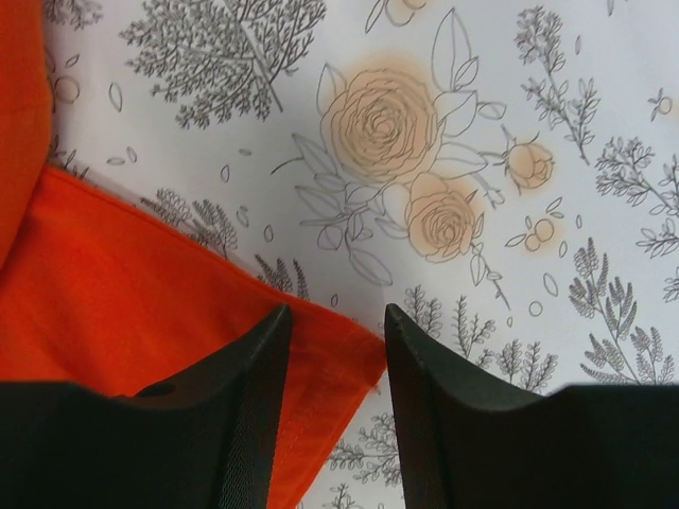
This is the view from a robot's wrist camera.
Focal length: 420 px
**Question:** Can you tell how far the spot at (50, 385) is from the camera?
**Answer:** 3.4 centimeters

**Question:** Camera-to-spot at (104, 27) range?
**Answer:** 12.4 centimeters

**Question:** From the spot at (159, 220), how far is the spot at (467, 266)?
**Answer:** 11.2 centimeters

